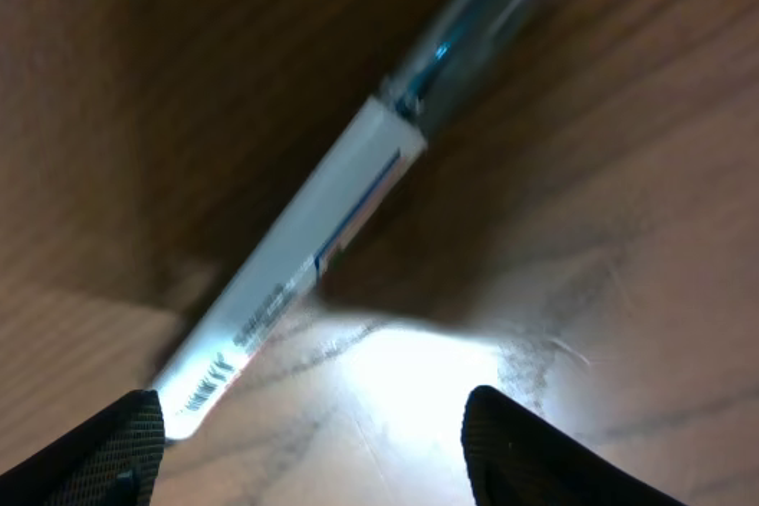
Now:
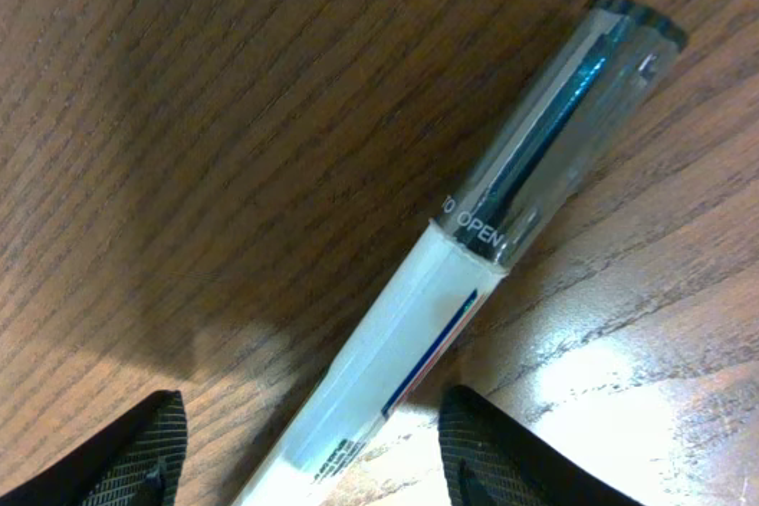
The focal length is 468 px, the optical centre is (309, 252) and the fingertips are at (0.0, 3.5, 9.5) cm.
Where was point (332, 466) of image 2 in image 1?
[266, 313]
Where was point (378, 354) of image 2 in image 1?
[318, 203]
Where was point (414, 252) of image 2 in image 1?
[356, 120]
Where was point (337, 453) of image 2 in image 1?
[271, 299]
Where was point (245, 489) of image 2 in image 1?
[174, 359]
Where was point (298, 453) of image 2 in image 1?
[233, 305]
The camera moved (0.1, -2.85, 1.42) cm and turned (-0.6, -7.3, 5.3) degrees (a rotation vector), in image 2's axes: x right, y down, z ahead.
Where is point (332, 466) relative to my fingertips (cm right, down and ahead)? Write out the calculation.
Match in image 1: (266, 313)
Lens distortion: small
Corrected for the turn = (266, 313) rotated by (0.6, 7.3, -5.3) degrees = (331, 309)
Shift in y = 309 − 466 = -157 px
Pixels from centre = 309 − 252 = 57 px
Depth = (focal length × move down − pixels from centre × move ahead) / shift = (468 × (-2.85) − 57 × 1.42) / (-157) = (-1333.8 − 80.94) / (-157) = -1414.74 / (-157) = 9.0 cm
Right of the camera = (x − centre x) × depth / focal length = (332 − 309) × 9.0 / 468 = 0.4 cm
Down from the camera = (y − centre y) × depth / focal length = (466 − 252) × 9.0 / 468 = 4.1 cm
Offset = (right, down, depth) − fingertips = (0.4, 4.1, 9.0) − (0.0, 3.5, 9.5) = (0.4, 0.6, -0.5) cm
Between the fingers? yes
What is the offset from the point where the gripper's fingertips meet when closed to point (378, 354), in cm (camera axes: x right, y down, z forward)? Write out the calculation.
Match in image 1: (318, 203)
Lens distortion: small
Corrected for the turn = (318, 203) rotated by (0.6, 7.3, -5.3) degrees = (373, 194)
Shift in y = 194 − 354 = -160 px
Pixels from centre = 194 − 252 = -58 px
Depth = (focal length × move down − pixels from centre × move ahead) / shift = (468 × (-2.85) − (-58) × 1.42) / (-160) = (-1333.8 − (-82.36)) / (-160) = -1251.44 / (-160) = 7.8 cm
Right of the camera = (x − centre x) × depth / focal length = (378 − 309) × 7.8 / 468 = 1.1 cm
Down from the camera = (y − centre y) × depth / focal length = (354 − 252) × 7.8 / 468 = 1.7 cm
Offset = (right, down, depth) − fingertips = (1.1, 1.7, 7.8) − (0.0, 3.5, 9.5) = (1.1, -1.8, -1.7) cm
Between the fingers? no
